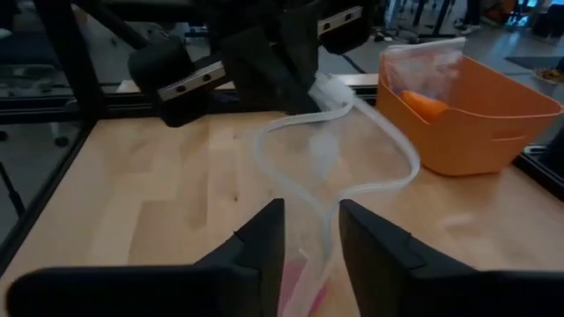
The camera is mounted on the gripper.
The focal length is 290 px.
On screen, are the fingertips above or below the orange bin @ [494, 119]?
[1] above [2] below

[2] below

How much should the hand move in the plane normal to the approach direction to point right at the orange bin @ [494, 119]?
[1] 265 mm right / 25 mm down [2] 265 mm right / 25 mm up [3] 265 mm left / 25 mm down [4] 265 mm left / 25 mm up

[1] 265 mm right / 25 mm down

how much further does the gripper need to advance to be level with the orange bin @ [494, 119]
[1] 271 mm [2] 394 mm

[1] 271 mm

